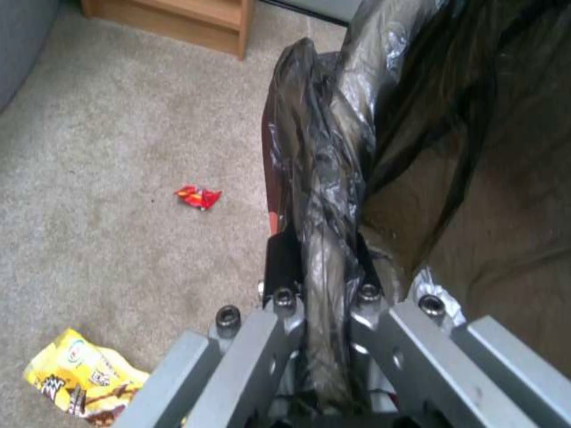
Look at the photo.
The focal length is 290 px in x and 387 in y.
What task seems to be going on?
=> Picking up trash with a bag
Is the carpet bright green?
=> No, the carpet is beige.
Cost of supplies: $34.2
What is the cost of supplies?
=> The supplies cost $34.2.
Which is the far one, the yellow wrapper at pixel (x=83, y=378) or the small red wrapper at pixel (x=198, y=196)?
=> The small red wrapper
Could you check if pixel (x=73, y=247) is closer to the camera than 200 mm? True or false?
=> False
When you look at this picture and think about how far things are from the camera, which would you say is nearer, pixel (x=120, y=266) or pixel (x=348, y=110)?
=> Pixel (x=348, y=110)
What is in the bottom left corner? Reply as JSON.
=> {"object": "yellow wrapper"}
